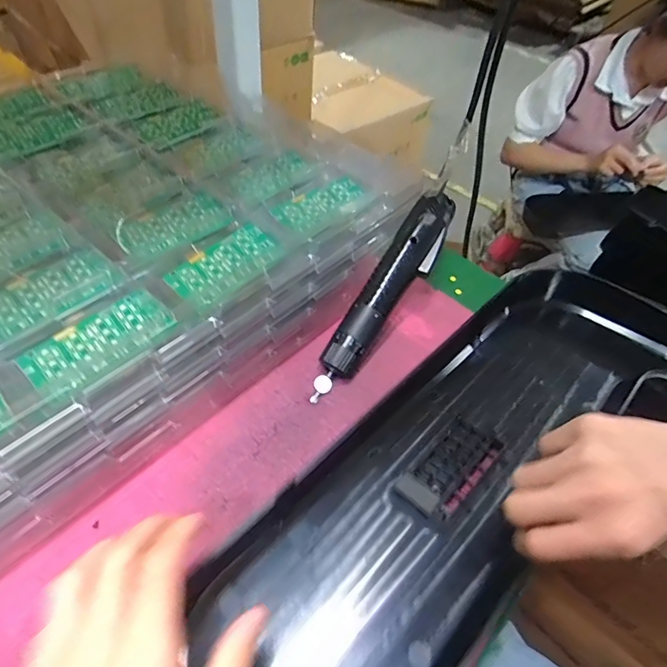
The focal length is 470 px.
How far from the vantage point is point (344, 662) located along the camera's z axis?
26.6 cm

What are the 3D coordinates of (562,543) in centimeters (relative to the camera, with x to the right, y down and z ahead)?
(12.8, 11.7, 26.0)

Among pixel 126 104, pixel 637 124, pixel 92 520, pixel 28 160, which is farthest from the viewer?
pixel 637 124

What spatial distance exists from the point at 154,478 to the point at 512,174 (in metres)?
1.472

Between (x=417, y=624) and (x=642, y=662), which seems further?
(x=642, y=662)

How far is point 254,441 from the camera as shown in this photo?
14.75 inches

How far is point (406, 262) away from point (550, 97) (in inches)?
44.60

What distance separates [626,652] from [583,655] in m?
0.118

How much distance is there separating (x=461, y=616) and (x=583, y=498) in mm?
104

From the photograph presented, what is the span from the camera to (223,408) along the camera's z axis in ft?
1.272

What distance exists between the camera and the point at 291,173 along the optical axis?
1.580 ft

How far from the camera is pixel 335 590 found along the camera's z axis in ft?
0.965

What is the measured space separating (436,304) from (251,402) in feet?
0.712

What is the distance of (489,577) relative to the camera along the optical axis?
11.87 inches

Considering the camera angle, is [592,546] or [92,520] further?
[92,520]

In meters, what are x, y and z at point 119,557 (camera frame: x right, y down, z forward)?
(-0.096, 0.100, 0.210)

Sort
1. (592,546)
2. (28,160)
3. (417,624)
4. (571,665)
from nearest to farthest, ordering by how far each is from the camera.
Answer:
(592,546) → (417,624) → (28,160) → (571,665)

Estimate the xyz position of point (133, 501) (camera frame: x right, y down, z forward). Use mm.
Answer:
(-144, 120, 336)

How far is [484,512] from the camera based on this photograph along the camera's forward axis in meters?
0.331

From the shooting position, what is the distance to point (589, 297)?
1.517ft

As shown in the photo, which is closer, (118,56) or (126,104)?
(126,104)

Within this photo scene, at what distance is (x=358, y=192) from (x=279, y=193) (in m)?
0.076

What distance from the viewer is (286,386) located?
0.409m
